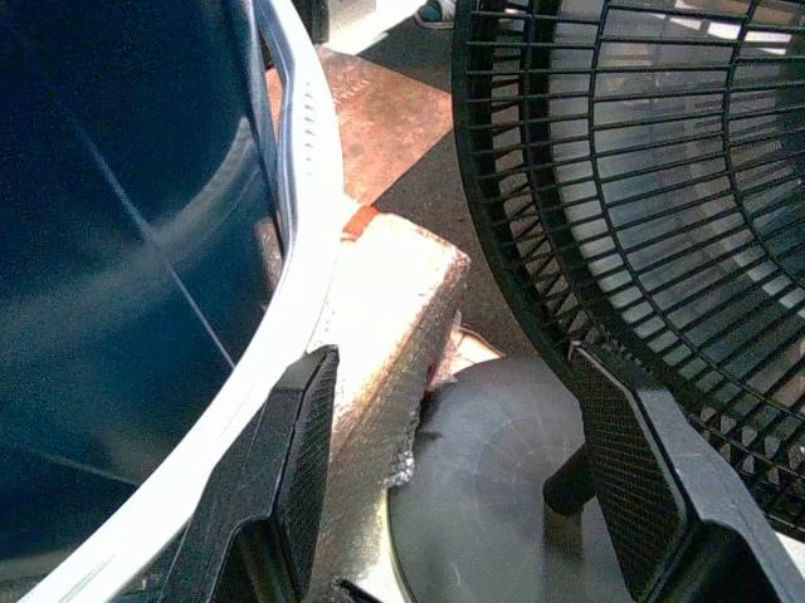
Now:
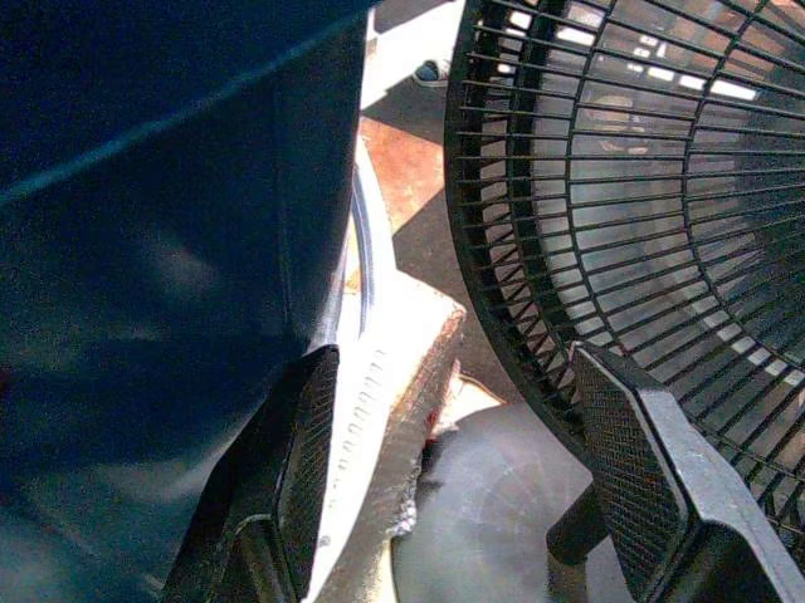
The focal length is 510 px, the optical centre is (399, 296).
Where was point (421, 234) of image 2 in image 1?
[422, 183]
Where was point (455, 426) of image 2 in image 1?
[454, 378]
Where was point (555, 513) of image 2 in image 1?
[552, 465]
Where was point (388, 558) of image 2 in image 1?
[385, 507]
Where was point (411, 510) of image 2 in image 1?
[409, 461]
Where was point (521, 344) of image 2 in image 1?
[534, 290]
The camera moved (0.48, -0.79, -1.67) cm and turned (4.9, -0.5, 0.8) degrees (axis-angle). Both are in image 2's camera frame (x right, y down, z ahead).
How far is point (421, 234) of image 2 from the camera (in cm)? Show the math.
Match in image 1: (422, 183)
Lens distortion: small
Without the rotation = (422, 183) rotated by (-4.9, 0.5, -0.8) degrees = (425, 228)
Disparity in y = 228 - 234 = -6 px, too small to triangulate
Estimated depth ≈ 80.2 cm
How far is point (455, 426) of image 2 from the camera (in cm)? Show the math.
Match in image 1: (454, 378)
Lens distortion: small
Without the rotation = (454, 378) rotated by (-4.9, 0.5, -0.8) degrees = (461, 423)
Disparity in x = 461 - 455 = 6 px, too small to triangulate
Estimated depth ≈ 60.8 cm
